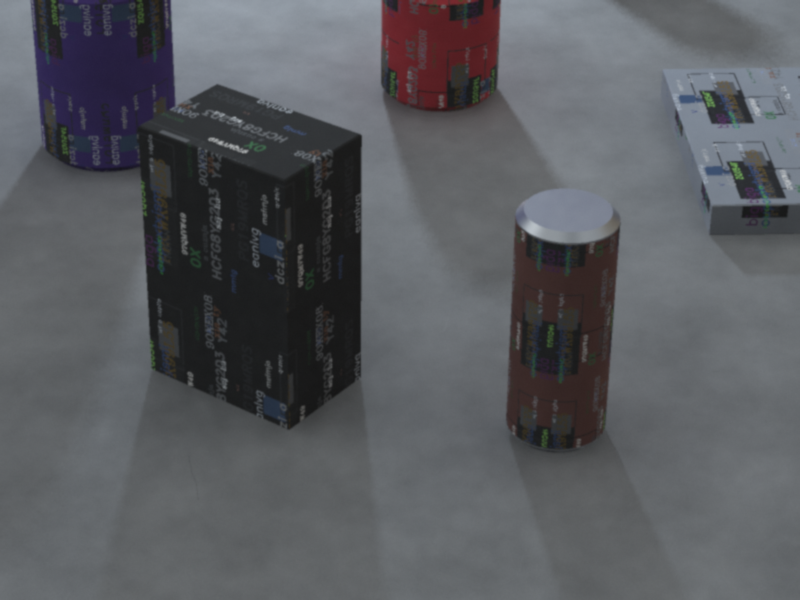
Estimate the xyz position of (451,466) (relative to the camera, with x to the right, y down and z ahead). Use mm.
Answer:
(27, 87, 1143)

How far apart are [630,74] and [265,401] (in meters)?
0.49

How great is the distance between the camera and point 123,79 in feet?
4.51

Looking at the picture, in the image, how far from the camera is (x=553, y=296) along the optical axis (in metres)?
1.10

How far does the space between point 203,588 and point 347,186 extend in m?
0.23

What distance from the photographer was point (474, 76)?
148.0cm

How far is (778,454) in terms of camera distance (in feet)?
3.79

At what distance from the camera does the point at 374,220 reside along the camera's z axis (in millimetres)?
1364

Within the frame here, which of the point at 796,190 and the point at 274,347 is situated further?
the point at 796,190

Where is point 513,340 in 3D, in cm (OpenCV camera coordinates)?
(5.9, 2.1, 113.4)

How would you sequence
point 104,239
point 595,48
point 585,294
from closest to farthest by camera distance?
1. point 585,294
2. point 104,239
3. point 595,48

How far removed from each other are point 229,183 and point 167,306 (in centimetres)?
10.3

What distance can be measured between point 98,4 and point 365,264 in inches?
9.12

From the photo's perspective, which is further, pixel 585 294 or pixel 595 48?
pixel 595 48

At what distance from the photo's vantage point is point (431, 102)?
4.865 feet

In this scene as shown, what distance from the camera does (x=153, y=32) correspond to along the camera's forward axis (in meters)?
1.38

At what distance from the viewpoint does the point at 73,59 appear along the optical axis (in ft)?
4.49
